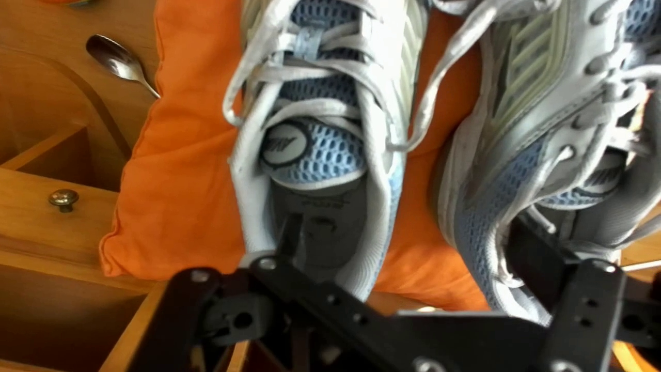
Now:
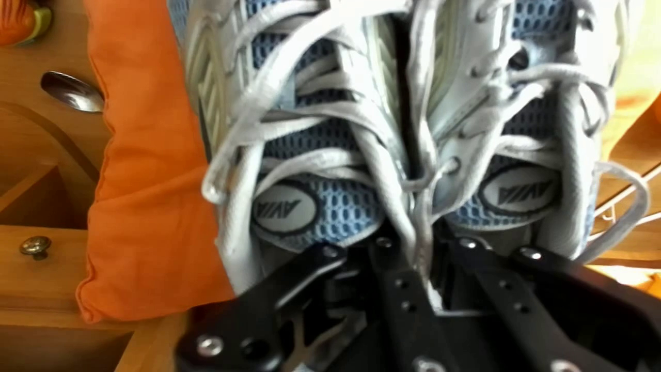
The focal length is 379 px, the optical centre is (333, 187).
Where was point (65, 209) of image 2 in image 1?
[88, 172]
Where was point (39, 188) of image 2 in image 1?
[67, 146]
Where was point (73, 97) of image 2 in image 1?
[115, 63]
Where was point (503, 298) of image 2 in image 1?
on the gripper
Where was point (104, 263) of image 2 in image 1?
[131, 218]
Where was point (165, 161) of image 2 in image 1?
[208, 125]
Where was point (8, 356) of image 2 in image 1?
[21, 299]
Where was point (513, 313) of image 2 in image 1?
on the gripper
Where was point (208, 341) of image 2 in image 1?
on the gripper
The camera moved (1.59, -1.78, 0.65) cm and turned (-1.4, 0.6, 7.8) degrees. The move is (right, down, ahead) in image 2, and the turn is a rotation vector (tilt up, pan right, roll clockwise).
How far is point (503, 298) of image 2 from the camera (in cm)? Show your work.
In image 1: it moves with the camera, so can't triangulate
Estimated depth: about 9.2 cm
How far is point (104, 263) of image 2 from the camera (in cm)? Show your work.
In image 1: (131, 218)
Lens distortion: small
With the camera's turn undone = (131, 218) rotated by (1.4, -0.6, -7.8) degrees = (132, 236)
Disparity in x = 132 - 104 = 28 px
Pixels from centre = 132 - 333 = -201 px
Depth = (focal length * move right - pixels from centre * move ahead) / disparity = (379 * 1.59 - (-201) * 0.65) / 28 = (602.61 - (-130.65)) / 28 = 733.26 / 28 = 26.2 cm
